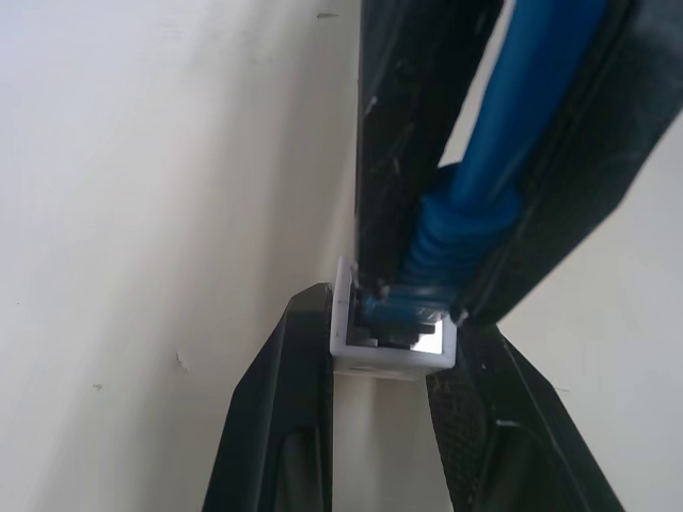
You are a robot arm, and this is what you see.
Looking at this photo, what's the depth of the spot at pixel [133, 357]?
[a] 0.102 m [b] 0.197 m
Answer: [a]
Looking at this photo, what's the depth of the white coupler at [390, 347]?
[a] 0.043 m [b] 0.074 m
Answer: [b]
Looking at this photo, what's the depth of the spot at pixel [300, 60]?
[a] 0.065 m [b] 0.140 m [c] 0.303 m [d] 0.030 m
Answer: [b]
Looking at this photo, what's the depth of the spot at pixel [153, 440]?
[a] 0.096 m [b] 0.140 m [c] 0.066 m
Answer: [a]
Looking at this photo, what's the depth of the spot at pixel [194, 121]?
[a] 0.128 m [b] 0.251 m
Answer: [a]
